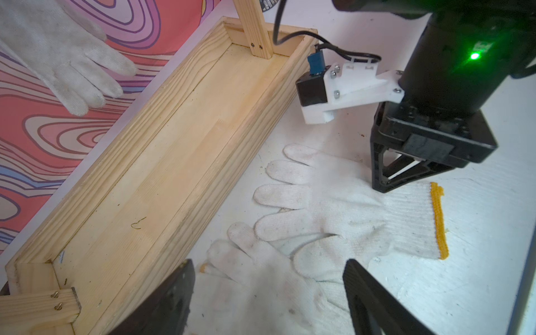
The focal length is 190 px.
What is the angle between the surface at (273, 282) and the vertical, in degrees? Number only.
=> 88
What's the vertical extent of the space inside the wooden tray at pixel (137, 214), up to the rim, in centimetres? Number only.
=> 5
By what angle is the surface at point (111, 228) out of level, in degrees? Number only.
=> 1
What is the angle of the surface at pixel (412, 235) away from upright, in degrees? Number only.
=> 89
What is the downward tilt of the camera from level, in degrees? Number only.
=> 60
